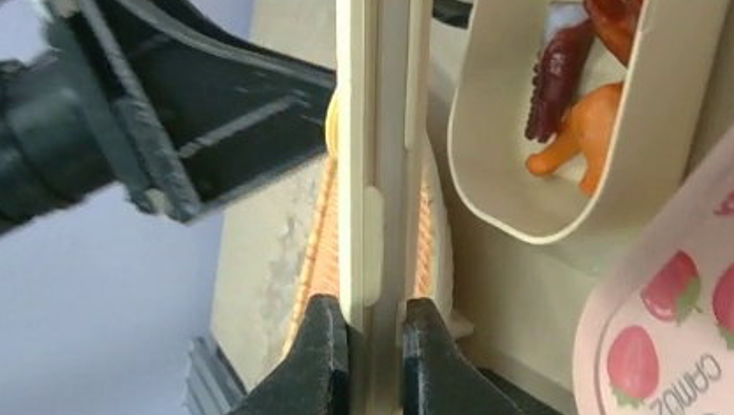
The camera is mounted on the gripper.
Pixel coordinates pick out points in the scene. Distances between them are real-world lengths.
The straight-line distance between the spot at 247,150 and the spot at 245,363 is 17.8 in.
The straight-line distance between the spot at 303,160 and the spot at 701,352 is 6.0 in.
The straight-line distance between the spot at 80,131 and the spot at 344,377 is 8.7 in.
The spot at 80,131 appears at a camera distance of 11.2 in.
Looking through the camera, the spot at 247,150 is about 11.2 in away.
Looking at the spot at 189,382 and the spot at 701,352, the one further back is the spot at 189,382.
